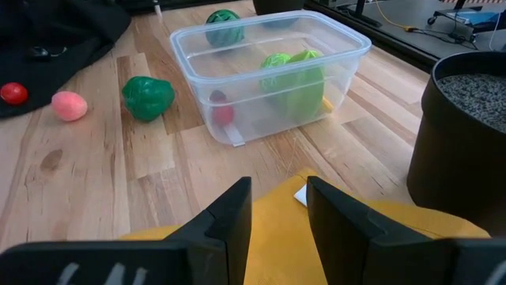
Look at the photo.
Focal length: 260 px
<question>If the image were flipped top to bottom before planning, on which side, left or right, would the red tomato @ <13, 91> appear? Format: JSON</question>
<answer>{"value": "left"}</answer>
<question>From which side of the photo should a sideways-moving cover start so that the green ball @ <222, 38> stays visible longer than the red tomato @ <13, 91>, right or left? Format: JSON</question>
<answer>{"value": "left"}</answer>
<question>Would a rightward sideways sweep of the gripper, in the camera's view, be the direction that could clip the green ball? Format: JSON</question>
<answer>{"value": "no"}</answer>
